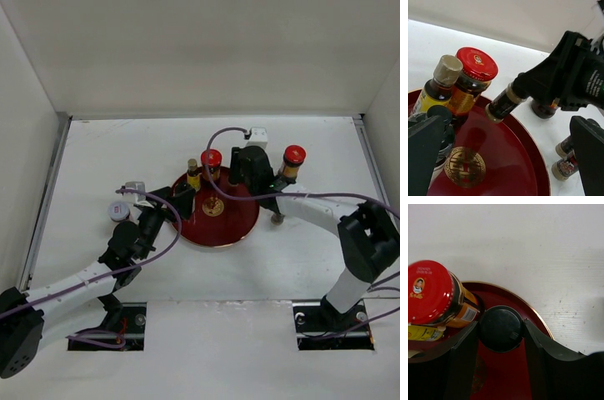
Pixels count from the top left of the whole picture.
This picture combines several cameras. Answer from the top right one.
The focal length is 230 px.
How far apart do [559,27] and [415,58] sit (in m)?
0.550

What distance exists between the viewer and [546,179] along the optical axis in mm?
404

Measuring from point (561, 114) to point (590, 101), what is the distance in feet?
1.183

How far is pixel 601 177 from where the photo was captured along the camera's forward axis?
3.79 inches

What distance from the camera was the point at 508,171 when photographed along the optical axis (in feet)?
1.321

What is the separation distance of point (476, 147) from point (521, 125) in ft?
0.355

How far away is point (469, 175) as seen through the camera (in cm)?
35.8

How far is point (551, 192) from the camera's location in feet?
1.389

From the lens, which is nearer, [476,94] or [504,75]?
[476,94]

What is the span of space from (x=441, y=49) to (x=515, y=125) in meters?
0.254

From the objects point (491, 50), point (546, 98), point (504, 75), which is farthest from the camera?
point (491, 50)

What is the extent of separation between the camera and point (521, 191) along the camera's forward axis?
38.7 centimetres

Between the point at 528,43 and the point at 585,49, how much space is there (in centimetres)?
57.9

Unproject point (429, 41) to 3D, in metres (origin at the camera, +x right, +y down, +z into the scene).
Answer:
(-0.180, -0.134, 0.541)

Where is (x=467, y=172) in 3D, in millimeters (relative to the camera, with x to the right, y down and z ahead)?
(-59, 118, 361)

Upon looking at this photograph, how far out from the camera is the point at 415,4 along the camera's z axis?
1.883ft

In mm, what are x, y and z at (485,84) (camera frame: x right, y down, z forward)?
(-30, -19, 334)

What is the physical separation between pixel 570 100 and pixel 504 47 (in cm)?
48.0

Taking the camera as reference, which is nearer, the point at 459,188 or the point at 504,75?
the point at 459,188

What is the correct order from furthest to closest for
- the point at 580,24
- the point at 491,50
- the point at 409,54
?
the point at 580,24 > the point at 491,50 > the point at 409,54

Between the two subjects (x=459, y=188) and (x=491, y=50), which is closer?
(x=459, y=188)

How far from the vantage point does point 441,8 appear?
60.5 cm

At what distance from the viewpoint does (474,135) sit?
16.45 inches
